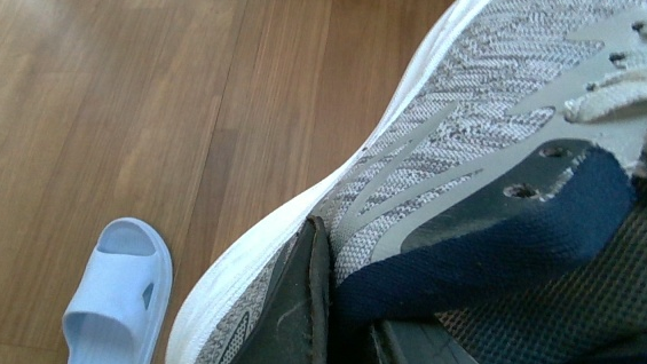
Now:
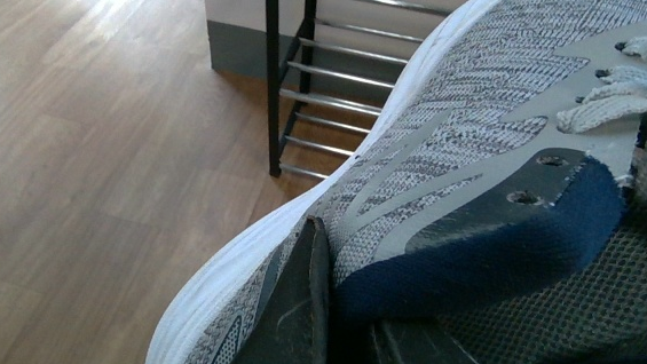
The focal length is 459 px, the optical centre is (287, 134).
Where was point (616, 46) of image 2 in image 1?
moved
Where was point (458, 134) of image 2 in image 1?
moved
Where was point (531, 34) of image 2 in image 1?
moved
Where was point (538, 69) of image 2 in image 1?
moved
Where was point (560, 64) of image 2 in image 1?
moved
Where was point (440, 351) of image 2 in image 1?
on the gripper
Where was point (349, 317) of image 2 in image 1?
on the gripper
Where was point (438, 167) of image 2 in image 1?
moved
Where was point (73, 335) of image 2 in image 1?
hidden
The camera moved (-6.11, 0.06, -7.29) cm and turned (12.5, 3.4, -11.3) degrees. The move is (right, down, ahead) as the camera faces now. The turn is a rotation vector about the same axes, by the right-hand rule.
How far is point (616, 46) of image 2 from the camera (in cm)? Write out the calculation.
In image 1: it moved, so can't triangulate
Depth ~ 10.8 cm
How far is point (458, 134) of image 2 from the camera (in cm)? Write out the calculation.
In image 1: it moved, so can't triangulate
Depth ~ 9.8 cm
